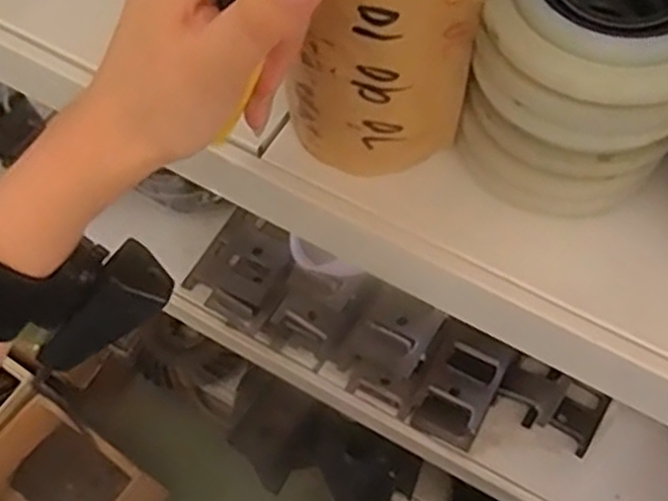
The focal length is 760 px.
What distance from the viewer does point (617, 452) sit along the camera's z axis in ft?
2.15

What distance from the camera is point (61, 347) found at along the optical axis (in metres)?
0.35

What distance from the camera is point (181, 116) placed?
0.858ft

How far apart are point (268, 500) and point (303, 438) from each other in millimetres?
476

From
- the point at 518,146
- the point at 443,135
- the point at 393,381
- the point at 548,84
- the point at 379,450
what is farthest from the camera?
the point at 379,450

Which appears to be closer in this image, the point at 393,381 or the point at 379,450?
the point at 393,381

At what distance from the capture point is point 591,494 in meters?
0.65

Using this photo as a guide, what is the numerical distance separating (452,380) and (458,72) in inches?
15.08

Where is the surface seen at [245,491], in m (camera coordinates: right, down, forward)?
(-0.162, 0.442, 1.367)

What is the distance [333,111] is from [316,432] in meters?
0.68

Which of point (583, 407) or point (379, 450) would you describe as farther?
point (379, 450)

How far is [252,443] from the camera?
3.156 feet

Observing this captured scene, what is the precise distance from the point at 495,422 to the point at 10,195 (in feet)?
1.65

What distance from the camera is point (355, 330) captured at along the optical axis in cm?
67.2

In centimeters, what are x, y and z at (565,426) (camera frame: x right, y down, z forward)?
(20.6, 15.7, 65.9)

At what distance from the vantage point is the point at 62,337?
35.4 centimetres

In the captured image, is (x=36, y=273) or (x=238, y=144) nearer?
(x=36, y=273)

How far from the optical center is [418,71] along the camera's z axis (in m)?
0.33

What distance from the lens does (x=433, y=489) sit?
97.6 cm

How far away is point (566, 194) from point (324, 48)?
0.13m

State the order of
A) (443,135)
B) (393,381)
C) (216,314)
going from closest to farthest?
(443,135) < (393,381) < (216,314)

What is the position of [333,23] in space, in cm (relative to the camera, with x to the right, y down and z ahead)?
(0.0, -8.8, 30.2)

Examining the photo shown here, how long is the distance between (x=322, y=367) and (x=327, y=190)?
34.4cm
